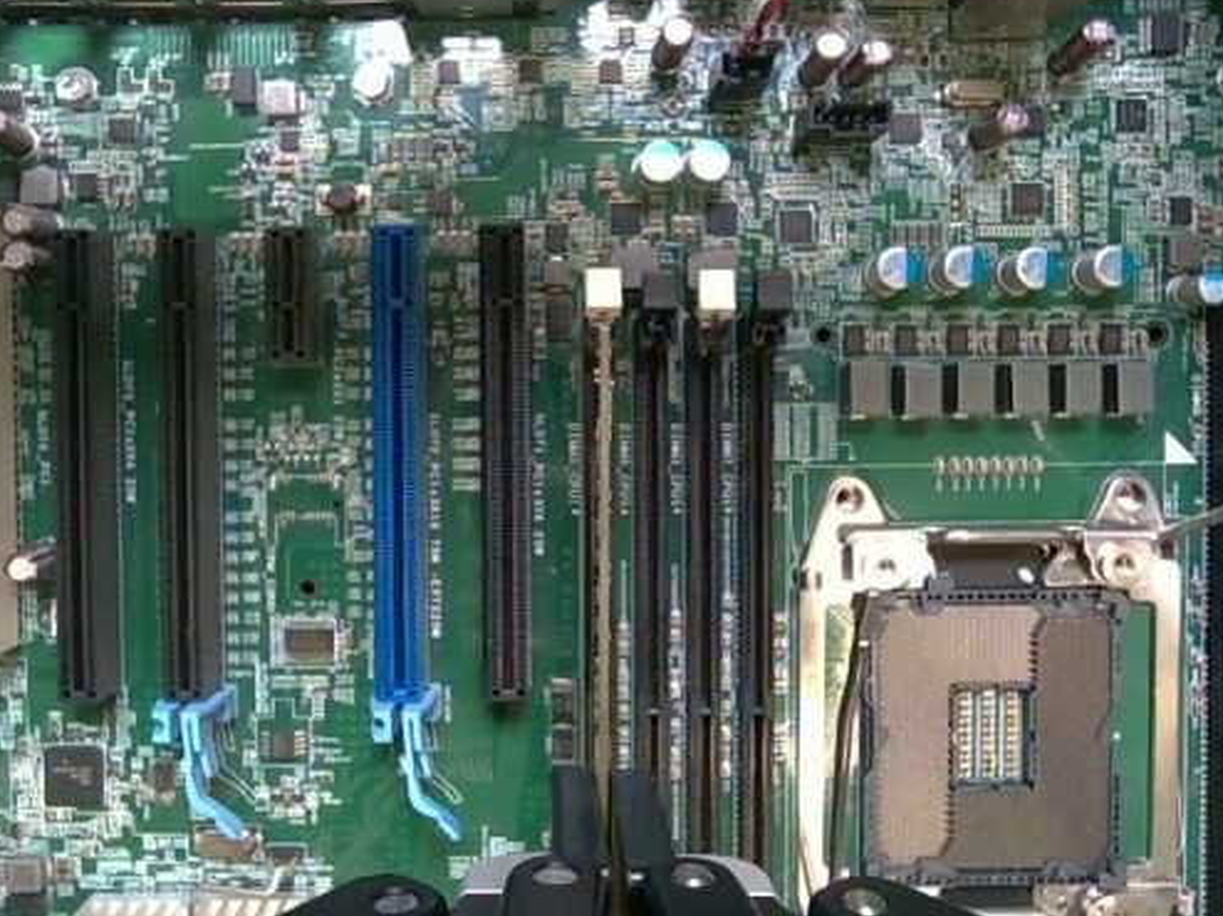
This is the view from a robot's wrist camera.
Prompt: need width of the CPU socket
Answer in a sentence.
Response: Side to side, the width of the CPU socket is about 5.0 cm.

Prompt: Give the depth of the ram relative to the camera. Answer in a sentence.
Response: In camera coordinates, the ram has a depth of 19.0 cm.

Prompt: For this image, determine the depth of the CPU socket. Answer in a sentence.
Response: In camera coordinates, the CPU socket has a depth of 19.3 cm.

